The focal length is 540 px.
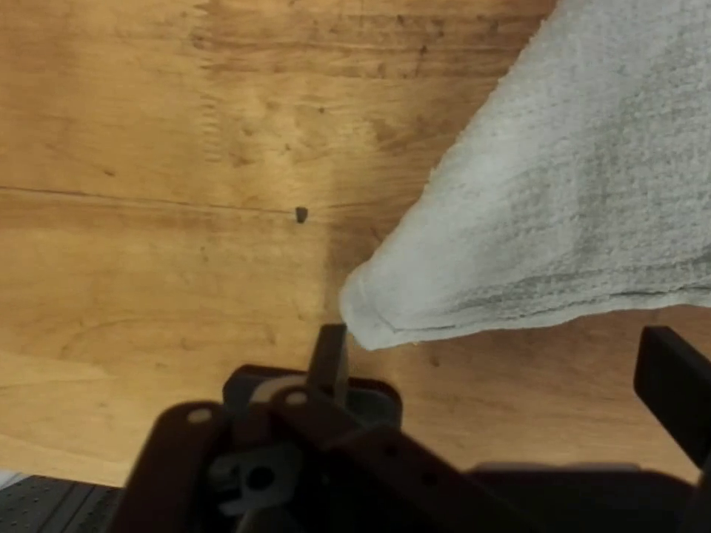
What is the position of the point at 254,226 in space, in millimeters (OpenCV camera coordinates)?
(-38, -15, 209)

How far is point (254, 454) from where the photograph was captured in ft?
0.37

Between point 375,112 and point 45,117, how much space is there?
0.407ft

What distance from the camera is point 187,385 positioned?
24.2 cm

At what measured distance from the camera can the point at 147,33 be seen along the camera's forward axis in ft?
0.63

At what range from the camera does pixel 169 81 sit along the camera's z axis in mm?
196

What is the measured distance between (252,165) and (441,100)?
71 mm

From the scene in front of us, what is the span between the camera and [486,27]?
16.8cm

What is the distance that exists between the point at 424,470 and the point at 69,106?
19.0 cm

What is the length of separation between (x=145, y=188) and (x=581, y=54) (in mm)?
159

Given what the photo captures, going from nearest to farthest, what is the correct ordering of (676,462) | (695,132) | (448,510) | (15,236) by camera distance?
(448,510), (695,132), (676,462), (15,236)

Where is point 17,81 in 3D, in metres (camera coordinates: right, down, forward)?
(-0.123, -0.068, 0.207)

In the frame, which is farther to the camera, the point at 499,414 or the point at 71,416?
the point at 71,416

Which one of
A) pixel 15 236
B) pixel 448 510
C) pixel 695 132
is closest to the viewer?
pixel 448 510

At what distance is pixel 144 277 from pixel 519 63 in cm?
16.4

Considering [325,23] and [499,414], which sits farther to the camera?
[499,414]

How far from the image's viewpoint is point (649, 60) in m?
0.16

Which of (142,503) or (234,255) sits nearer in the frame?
(142,503)

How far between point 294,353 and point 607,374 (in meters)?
0.12

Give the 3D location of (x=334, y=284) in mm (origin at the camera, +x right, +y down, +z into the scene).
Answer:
(-8, 7, 211)

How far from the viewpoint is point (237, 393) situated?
0.751 ft

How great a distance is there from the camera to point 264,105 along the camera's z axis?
0.628 feet

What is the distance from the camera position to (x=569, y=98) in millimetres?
159
